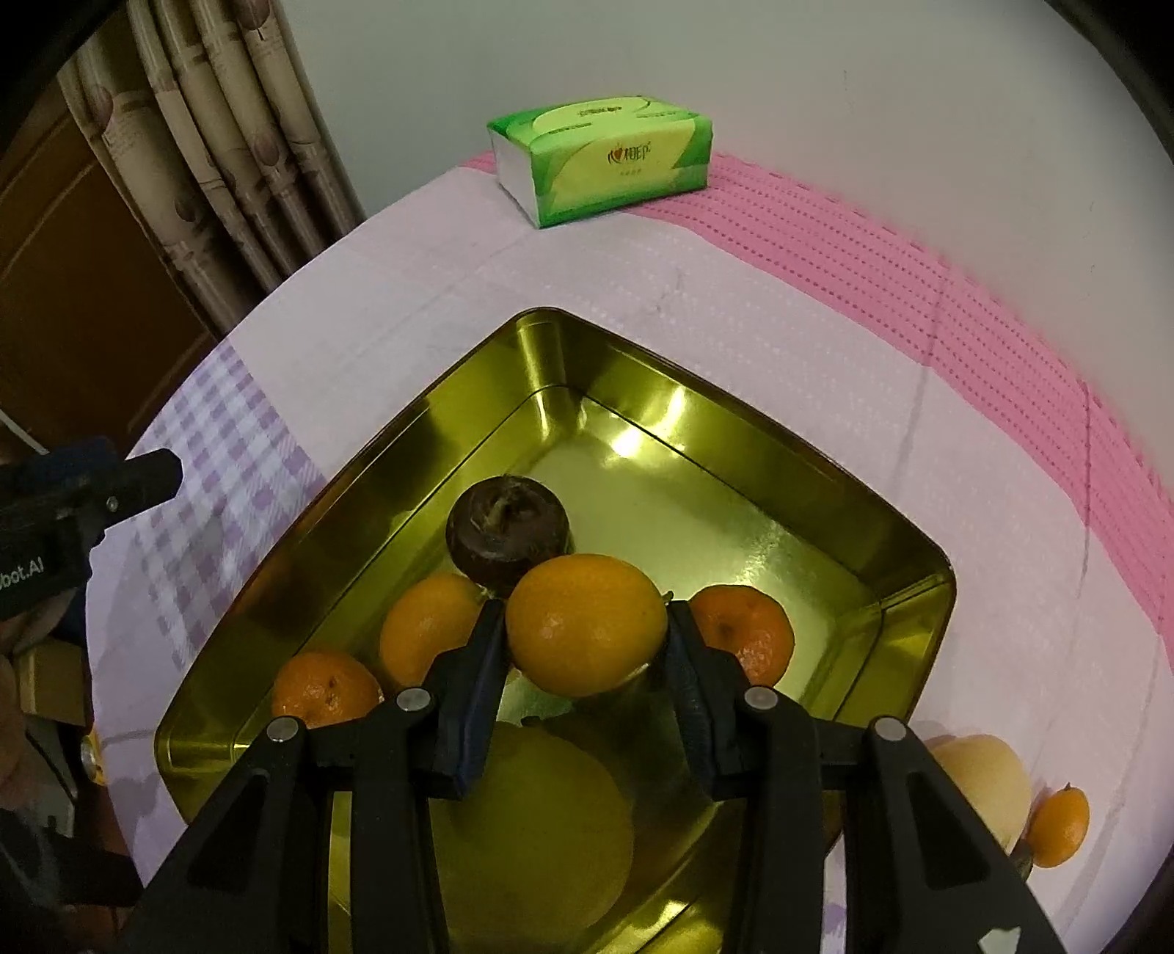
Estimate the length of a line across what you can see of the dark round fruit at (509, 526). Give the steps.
Actual size ≈ 4.0 cm
Endpoints: (456, 566), (554, 494)
Size in the image = sqrt((554 - 456)^2 + (566 - 494)^2) = 122 px
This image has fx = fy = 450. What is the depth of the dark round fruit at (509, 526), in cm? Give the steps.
Depth = focal length * actual size / size in the image = 450 * 4.0 / 122 = 14.8 cm
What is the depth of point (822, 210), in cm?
24.8
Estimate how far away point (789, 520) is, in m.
0.151
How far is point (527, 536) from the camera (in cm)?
13.7
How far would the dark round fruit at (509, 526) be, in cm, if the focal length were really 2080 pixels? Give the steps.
Depth = focal length * actual size / size in the image = 2080 * 4.0 / 122 = 68.2 cm
